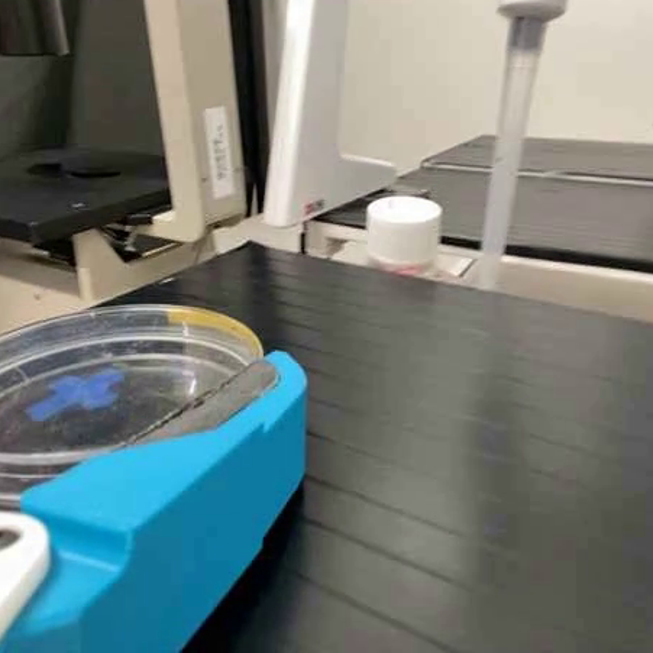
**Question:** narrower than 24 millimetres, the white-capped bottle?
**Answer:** no

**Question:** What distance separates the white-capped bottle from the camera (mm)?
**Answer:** 357

